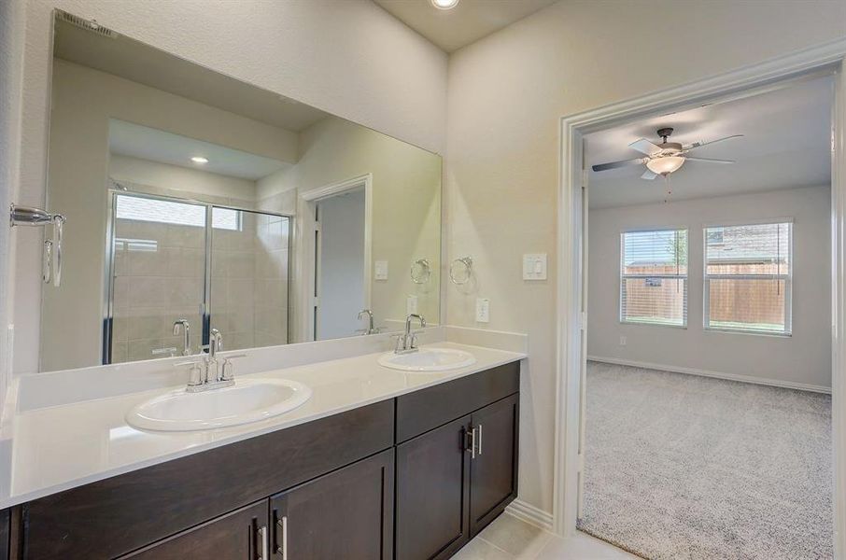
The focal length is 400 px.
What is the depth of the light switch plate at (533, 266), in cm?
198.7
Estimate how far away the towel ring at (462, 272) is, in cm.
232.4
